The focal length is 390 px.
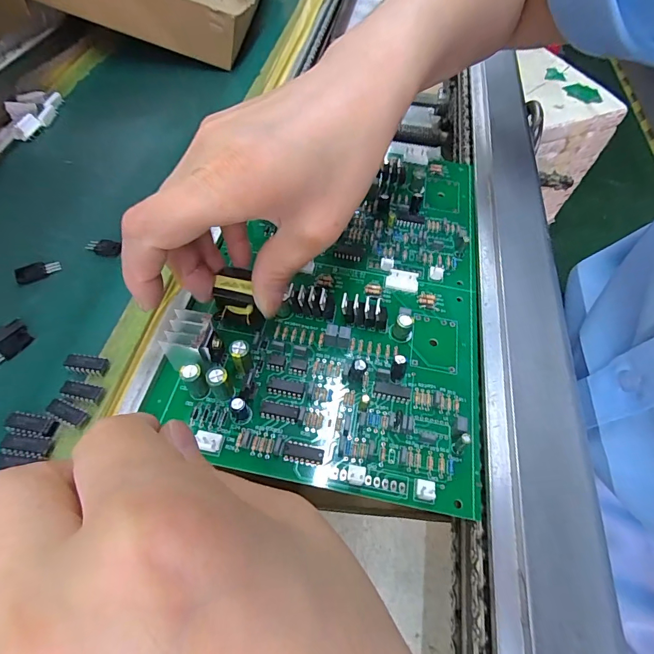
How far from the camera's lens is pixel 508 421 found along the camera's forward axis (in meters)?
0.19

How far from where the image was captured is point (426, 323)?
0.23 meters

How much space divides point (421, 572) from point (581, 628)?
118 mm

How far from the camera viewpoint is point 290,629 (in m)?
0.07

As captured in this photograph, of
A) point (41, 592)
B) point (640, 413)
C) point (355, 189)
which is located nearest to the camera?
point (41, 592)

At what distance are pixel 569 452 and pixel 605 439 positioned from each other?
0.05m

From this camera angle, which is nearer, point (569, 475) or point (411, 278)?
point (569, 475)

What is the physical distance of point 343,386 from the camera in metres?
0.20

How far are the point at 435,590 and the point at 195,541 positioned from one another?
0.772ft

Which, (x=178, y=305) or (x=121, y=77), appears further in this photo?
(x=121, y=77)

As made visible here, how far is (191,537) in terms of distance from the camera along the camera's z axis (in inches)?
2.66

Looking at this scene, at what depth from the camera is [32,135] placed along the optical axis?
297mm

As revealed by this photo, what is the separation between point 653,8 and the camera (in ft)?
0.67

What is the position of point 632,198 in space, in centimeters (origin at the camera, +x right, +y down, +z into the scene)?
(118.6, -49.8, 151.9)

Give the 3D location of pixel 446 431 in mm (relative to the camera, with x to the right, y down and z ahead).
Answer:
(59, 52, 194)

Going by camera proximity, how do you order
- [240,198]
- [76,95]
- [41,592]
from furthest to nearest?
[76,95] → [240,198] → [41,592]

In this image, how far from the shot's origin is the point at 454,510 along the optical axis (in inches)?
6.93

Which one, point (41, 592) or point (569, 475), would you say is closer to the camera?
point (41, 592)

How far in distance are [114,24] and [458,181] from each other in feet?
1.05

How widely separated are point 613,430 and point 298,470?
6.62 inches

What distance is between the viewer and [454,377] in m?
0.21

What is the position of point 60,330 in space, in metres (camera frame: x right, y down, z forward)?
(-0.139, 0.002, 0.204)

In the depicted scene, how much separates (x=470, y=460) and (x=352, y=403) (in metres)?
0.06
